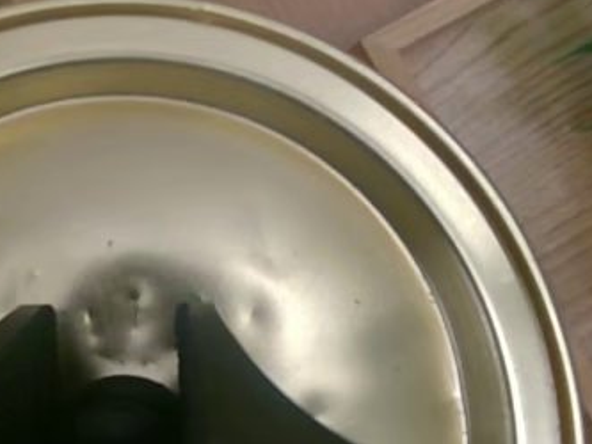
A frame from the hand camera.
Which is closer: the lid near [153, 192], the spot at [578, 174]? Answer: lid near [153, 192]
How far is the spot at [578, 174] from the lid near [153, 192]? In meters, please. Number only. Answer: 0.147
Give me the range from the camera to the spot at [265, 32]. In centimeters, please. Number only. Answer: 13.5
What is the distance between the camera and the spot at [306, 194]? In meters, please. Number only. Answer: 0.141
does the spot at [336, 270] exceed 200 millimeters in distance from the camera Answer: No
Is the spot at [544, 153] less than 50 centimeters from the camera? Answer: Yes
